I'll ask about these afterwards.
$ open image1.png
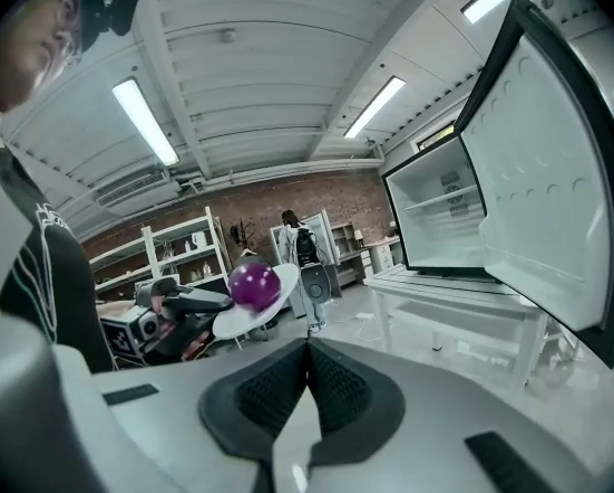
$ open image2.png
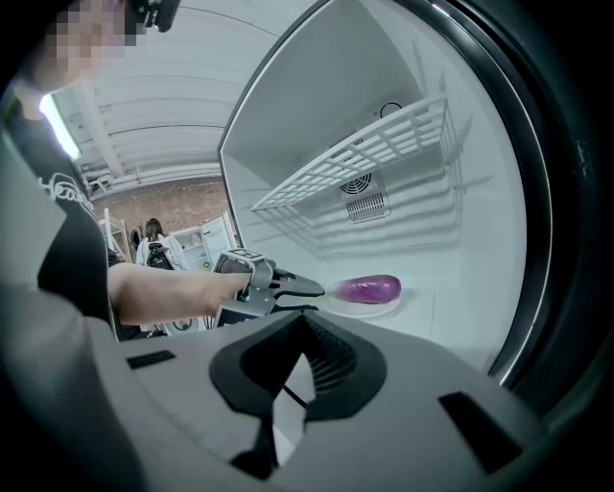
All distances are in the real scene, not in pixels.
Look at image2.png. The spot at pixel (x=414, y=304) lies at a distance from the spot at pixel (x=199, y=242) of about 2.68 m.
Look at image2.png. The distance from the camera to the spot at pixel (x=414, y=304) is 0.20 m.
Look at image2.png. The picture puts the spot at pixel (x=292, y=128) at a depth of 0.27 m.
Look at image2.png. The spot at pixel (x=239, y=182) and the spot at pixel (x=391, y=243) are 0.37 m apart.
